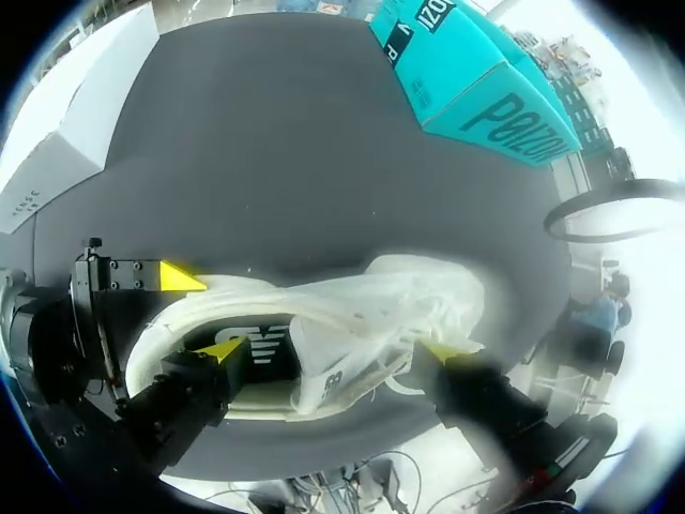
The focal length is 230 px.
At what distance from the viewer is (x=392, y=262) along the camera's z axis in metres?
0.205

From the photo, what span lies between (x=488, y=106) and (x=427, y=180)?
13.0cm

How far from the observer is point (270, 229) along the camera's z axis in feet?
0.622

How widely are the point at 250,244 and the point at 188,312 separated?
0.297ft

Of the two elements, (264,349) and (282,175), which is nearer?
(264,349)

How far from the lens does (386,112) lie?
23.1 cm

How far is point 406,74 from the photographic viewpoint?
0.729 ft

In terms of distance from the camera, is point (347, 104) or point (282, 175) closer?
point (282, 175)

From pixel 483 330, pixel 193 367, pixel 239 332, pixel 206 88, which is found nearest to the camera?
pixel 193 367

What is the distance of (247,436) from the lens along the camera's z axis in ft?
0.553

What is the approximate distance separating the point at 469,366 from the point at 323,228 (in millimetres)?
164

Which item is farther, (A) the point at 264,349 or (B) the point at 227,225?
(B) the point at 227,225

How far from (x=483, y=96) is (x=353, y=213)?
204mm

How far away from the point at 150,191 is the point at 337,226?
192mm

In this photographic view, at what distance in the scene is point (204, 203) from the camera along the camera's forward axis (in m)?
0.174

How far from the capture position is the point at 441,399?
0.227ft

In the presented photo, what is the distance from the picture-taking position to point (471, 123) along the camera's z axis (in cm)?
21.5

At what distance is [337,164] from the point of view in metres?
0.209

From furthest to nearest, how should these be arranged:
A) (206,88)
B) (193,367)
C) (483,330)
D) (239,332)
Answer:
(483,330) → (206,88) → (239,332) → (193,367)

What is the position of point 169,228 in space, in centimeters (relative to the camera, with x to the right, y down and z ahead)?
(-15.1, -2.8, 16.4)

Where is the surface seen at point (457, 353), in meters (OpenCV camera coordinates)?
(0.049, 0.038, 0.076)

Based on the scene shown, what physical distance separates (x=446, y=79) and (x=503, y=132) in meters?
0.136

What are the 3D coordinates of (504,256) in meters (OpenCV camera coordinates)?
(0.259, -0.005, 0.275)
